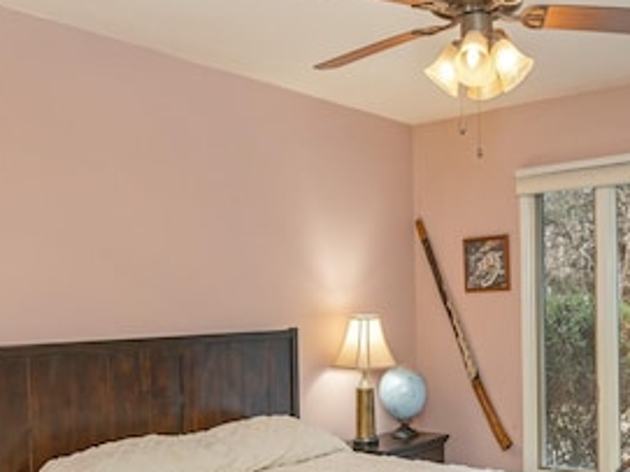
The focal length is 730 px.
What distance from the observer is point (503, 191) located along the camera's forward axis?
4.25 meters

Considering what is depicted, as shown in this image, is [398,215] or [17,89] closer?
[17,89]

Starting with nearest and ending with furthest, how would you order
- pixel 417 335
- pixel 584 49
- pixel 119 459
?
pixel 119 459, pixel 584 49, pixel 417 335

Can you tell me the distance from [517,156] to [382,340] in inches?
52.4

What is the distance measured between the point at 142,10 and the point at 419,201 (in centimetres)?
213

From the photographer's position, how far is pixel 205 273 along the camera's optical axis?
3607mm

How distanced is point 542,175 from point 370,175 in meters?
1.03

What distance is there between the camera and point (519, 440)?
13.3 ft

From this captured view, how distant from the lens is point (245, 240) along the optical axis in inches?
149

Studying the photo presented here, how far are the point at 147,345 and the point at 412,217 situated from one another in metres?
2.02

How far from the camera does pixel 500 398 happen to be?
13.6 feet

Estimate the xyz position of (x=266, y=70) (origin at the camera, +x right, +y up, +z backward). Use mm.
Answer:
(-202, 784, -3785)

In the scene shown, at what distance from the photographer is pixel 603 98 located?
3.83 m

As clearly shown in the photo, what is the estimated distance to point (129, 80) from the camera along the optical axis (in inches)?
136

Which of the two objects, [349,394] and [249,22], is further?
[349,394]

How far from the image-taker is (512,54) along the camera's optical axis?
6.80 ft

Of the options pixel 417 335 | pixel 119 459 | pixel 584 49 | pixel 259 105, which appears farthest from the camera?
pixel 417 335

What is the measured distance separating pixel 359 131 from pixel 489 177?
0.81m

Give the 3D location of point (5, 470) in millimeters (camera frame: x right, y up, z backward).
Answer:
(-1091, -866, -2854)

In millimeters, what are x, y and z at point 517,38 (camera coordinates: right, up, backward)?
(896, 863, -3204)

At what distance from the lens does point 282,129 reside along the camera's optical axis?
4.02 m

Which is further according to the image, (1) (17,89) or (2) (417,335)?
(2) (417,335)

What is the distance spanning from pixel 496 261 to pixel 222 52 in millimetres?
1875
